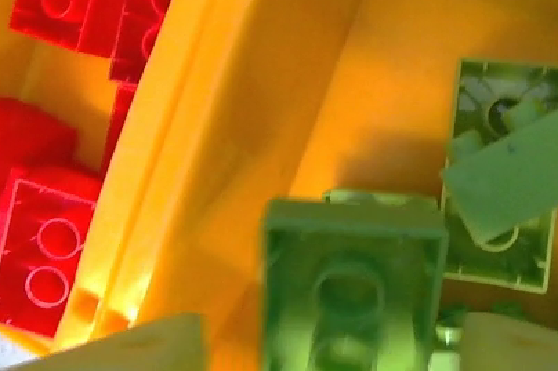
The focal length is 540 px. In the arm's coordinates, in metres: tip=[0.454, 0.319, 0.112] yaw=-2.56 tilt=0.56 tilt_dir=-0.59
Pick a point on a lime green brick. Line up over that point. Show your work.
Lime green brick: pixel (348, 327)
Where the gripper would land: (335, 335)
Gap right in the picture ≈ 0.002 m
Gap up in the picture ≈ 0.001 m
Picture right, in the arm's axes = (cos(yaw), sin(yaw)) = (cos(-2.56), sin(-2.56)) = (-0.836, -0.549)
Picture up, in the arm's axes = (-sin(yaw), cos(yaw)) = (0.549, -0.836)
Move = gap right × picture right + gap up × picture up = 0.002 × (-0.836, -0.549) + 0.001 × (0.549, -0.836) = (-0.001, -0.002) m
Target = tip + move = (0.454, 0.319) + (-0.001, -0.002) = (0.453, 0.317) m
Length of the move = √((-0.001)² + (-0.002)²) = 0.002 m
Lined up before moving (within 0.02 m)? 0.002 < 0.02, so yes
